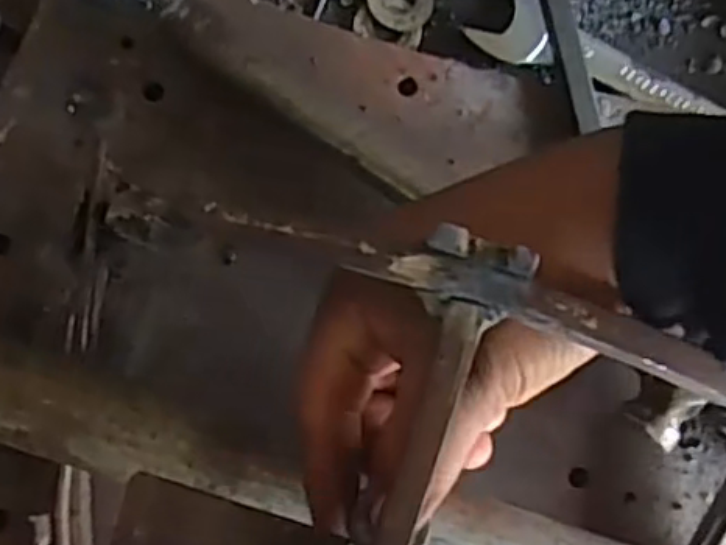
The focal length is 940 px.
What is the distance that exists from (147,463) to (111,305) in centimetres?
7.5

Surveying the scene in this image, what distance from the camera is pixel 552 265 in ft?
0.791

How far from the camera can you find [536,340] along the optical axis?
0.788 feet

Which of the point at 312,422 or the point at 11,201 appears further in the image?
the point at 11,201

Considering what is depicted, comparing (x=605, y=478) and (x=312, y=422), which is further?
(x=605, y=478)

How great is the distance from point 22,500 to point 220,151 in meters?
0.142

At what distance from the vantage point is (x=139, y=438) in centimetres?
29.2

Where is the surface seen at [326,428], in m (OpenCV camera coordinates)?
(-0.010, 0.045, 0.269)

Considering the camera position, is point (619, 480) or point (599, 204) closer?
point (599, 204)

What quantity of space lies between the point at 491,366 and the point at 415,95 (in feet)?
0.499

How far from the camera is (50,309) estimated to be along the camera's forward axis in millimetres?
347

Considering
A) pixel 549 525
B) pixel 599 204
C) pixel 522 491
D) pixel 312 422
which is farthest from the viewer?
pixel 522 491

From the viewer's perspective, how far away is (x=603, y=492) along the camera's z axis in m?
0.344

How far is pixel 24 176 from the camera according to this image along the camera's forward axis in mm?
352

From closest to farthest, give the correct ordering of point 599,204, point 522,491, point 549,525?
1. point 599,204
2. point 549,525
3. point 522,491

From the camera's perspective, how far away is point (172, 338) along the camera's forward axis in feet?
1.135

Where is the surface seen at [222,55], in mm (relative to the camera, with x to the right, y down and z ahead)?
(-50, -78, 338)

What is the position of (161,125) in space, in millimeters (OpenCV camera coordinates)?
(-75, -55, 355)

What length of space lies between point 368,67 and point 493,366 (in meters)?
0.161

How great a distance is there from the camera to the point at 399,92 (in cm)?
36.0

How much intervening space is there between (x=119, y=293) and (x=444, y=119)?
0.452ft

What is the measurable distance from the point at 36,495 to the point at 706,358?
0.230 m

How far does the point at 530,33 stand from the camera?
0.376 metres
